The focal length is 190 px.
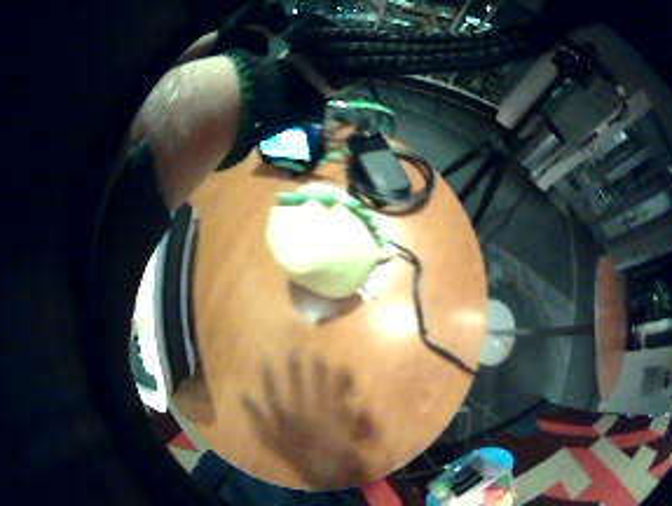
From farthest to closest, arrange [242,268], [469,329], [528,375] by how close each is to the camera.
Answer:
[528,375] → [242,268] → [469,329]

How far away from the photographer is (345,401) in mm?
221

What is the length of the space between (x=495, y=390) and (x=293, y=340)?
217.3 centimetres

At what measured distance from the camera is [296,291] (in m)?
0.287

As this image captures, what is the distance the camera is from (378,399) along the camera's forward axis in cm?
21.6

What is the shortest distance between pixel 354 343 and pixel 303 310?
88 mm

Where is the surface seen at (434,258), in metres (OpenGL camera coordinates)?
(0.158, -0.009, -0.282)

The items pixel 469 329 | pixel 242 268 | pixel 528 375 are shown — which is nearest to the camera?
pixel 469 329

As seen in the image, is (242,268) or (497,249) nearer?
(242,268)

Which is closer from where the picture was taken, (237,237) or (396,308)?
(396,308)

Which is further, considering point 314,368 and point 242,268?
point 242,268

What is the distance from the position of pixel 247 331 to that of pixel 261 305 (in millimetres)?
49

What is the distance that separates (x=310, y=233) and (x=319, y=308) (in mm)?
146

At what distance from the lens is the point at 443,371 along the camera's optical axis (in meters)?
0.216

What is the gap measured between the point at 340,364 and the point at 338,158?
38.0cm

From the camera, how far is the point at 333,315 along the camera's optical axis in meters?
0.269

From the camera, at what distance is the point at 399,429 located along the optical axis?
0.191 m

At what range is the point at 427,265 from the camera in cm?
27.9

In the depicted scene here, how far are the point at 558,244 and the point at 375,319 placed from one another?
3.428 metres

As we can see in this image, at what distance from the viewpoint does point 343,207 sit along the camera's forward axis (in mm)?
176

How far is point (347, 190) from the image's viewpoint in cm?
34.9

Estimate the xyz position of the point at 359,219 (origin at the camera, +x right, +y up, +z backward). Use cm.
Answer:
(2.2, 3.4, -18.8)

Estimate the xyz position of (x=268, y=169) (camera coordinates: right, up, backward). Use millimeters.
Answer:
(-158, 178, -390)
